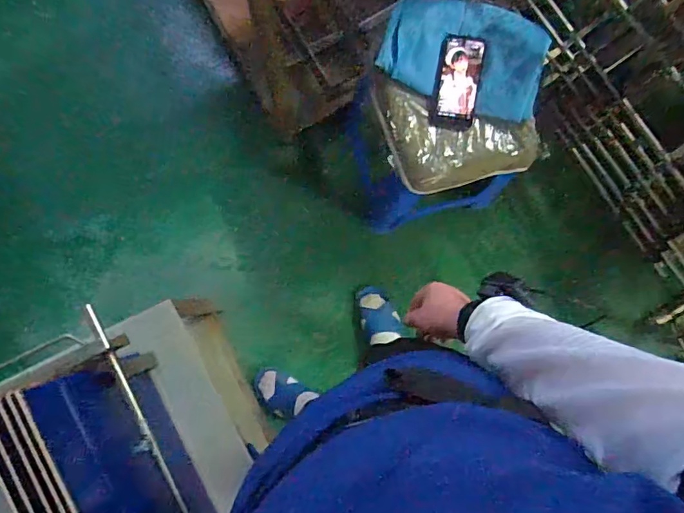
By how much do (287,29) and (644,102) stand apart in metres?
0.880

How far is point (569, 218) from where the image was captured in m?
1.381

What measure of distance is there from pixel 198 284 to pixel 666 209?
124.3 cm

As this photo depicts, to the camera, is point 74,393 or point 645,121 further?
point 645,121

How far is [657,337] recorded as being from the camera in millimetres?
1386

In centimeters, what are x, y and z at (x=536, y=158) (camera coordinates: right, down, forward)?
(41.1, -20.8, 103.3)

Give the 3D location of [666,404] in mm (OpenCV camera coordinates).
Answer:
(211, 96, 317)

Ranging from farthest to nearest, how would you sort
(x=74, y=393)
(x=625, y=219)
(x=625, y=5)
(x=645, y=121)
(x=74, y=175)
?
(x=74, y=175)
(x=625, y=219)
(x=645, y=121)
(x=625, y=5)
(x=74, y=393)

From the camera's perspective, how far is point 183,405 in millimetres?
827

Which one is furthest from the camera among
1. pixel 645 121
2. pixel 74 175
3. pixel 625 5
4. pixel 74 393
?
pixel 74 175

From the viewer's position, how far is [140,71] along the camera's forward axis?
4.479 ft

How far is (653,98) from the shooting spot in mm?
992

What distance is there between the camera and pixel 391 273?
139.6cm

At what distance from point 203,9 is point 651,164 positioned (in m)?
1.200

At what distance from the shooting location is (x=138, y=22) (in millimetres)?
1344

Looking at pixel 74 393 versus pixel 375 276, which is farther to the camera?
pixel 375 276

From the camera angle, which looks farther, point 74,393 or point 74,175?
point 74,175

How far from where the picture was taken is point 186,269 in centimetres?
147.0

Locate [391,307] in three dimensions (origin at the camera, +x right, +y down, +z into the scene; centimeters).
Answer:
(14.2, 14.4, 138.8)

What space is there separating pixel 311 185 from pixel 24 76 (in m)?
0.829

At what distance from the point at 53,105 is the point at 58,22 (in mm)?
223

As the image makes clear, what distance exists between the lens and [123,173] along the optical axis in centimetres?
143.8

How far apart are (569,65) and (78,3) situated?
4.089 feet
